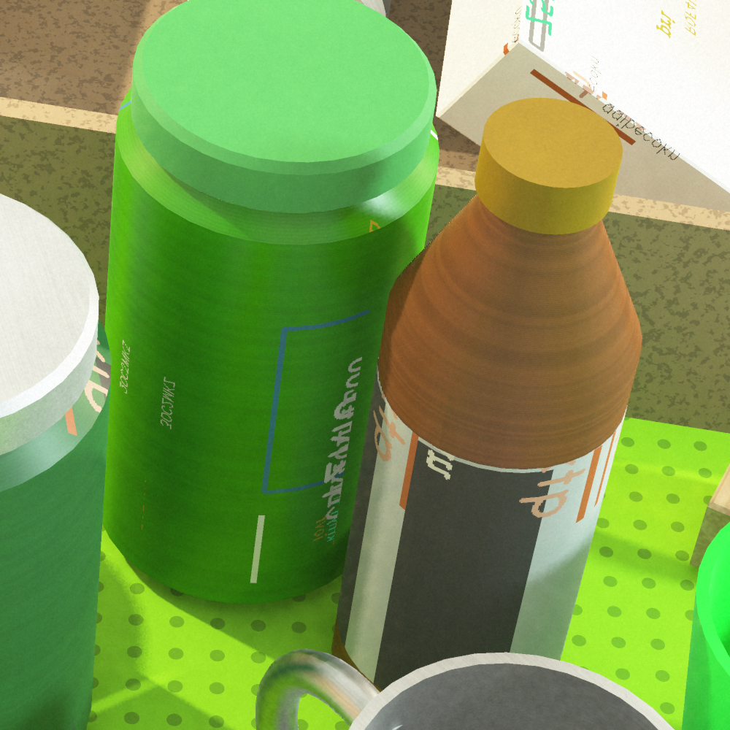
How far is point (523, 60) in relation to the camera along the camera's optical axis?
0.718 m

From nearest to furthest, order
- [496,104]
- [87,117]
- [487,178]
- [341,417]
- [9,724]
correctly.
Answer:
[487,178], [9,724], [341,417], [87,117], [496,104]

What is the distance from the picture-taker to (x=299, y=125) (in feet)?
1.852

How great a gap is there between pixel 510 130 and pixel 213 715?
18.3 cm

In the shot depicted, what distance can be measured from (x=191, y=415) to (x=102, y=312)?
0.121m

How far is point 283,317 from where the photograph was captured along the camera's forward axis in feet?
1.907

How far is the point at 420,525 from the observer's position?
581 millimetres

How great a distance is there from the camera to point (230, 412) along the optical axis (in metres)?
0.603

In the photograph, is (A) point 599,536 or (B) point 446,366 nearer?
(B) point 446,366

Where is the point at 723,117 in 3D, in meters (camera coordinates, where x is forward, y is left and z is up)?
(0.765, -0.109, 0.076)

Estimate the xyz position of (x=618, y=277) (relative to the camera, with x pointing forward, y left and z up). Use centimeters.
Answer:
(55.6, -5.6, 1.9)

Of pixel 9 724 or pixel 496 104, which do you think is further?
pixel 496 104

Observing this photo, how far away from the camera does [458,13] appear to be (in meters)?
0.768

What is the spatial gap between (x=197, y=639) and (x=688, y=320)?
0.165 metres

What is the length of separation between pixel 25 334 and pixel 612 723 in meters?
0.152

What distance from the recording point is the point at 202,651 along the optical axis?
2.122 feet

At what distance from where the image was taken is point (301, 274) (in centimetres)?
57.2
